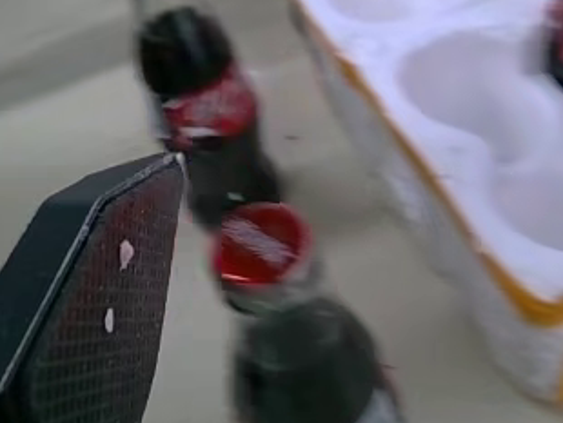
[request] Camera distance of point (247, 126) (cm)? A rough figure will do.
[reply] 36 cm.
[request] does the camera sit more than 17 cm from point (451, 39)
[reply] Yes.
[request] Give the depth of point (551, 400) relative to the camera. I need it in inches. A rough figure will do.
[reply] 12 in.
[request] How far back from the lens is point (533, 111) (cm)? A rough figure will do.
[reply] 33 cm.
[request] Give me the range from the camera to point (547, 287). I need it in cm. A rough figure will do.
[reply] 24 cm.
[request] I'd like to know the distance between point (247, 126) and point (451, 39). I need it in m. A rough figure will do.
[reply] 0.11 m.
